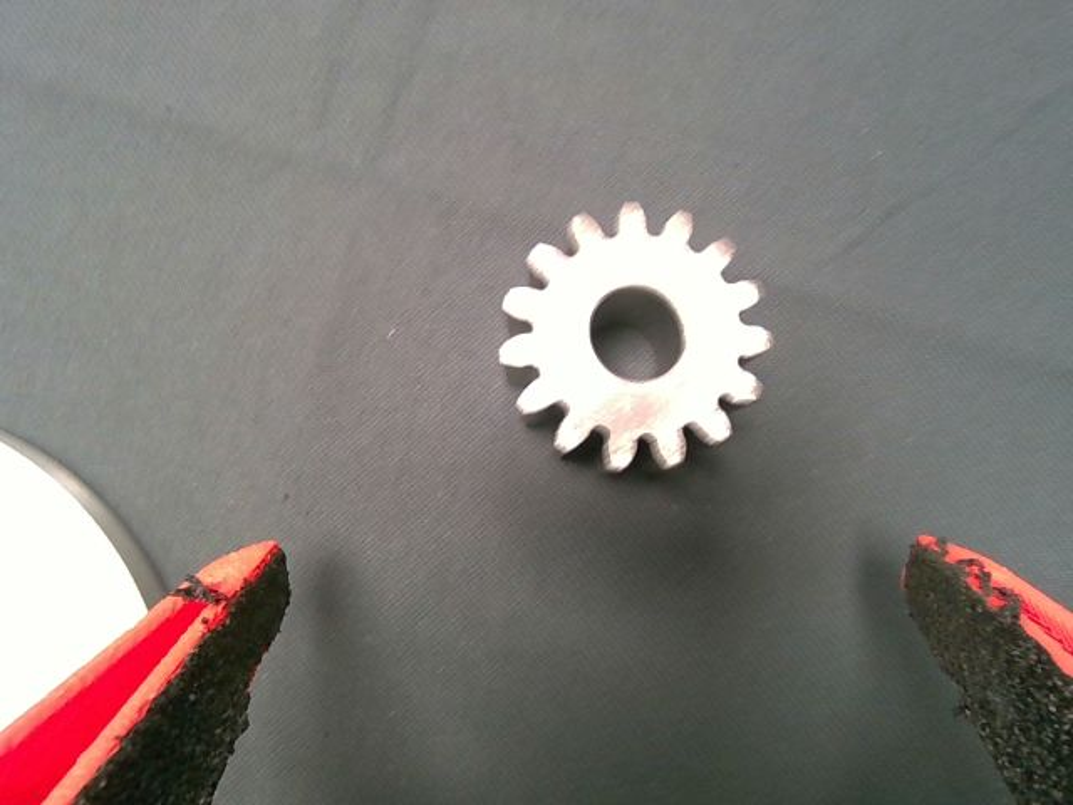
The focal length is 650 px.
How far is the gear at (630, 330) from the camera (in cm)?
11.0
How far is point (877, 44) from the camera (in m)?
0.135
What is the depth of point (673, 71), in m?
0.133
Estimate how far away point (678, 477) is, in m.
0.124
